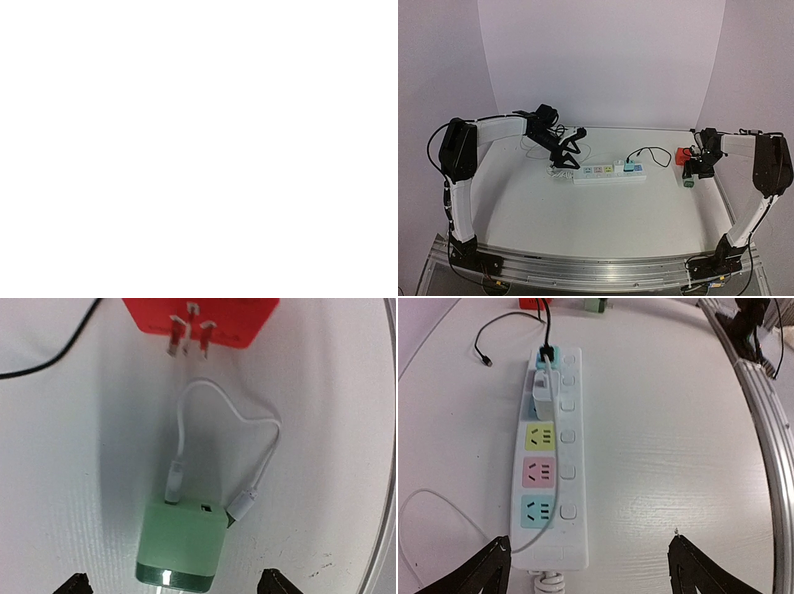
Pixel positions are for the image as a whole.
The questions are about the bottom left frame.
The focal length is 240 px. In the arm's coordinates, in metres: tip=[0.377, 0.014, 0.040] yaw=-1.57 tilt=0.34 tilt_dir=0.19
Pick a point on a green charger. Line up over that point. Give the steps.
Green charger: pixel (180, 542)
Where the gripper would land: (176, 567)
Error right in the image ≈ 0.002 m
Error up in the image ≈ 0.014 m
Image right, in the arm's axes = (cos(yaw), sin(yaw)) = (cos(-1.57), sin(-1.57)) = (0.001, -1.000)
Image up, in the arm's axes = (-sin(yaw), cos(yaw)) = (1.000, 0.001)
Move = error right × image right + error up × image up = 0.002 × (0.001, -1.000) + 0.014 × (1.000, 0.001) = (0.014, -0.002) m
Target = tip + move = (0.377, 0.014) + (0.014, -0.002) = (0.391, 0.012) m
Distance to move = √(0.014² + (-0.002)²) = 0.014 m
Lined up to begin with (within 0.02 m)? 0.014 < 0.02, so yes
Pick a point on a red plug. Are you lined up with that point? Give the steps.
Red plug: pixel (230, 322)
Where the gripper would land: (176, 567)
Error right in the image ≈ 0.025 m
Error up in the image ≈ 0.112 m
Image right, in the arm's axes = (cos(yaw), sin(yaw)) = (cos(-1.57), sin(-1.57)) = (0.001, -1.000)
Image up, in the arm's axes = (-sin(yaw), cos(yaw)) = (1.000, 0.001)
Move = error right × image right + error up × image up = 0.025 × (0.001, -1.000) + 0.112 × (1.000, 0.001) = (0.112, -0.025) m
Target = tip + move = (0.377, 0.014) + (0.112, -0.025) = (0.489, -0.011) m
Distance to move = √(0.112² + (-0.025)²) = 0.115 m
Lined up (within 0.02 m)? 0.115 ≥ 0.02, so no
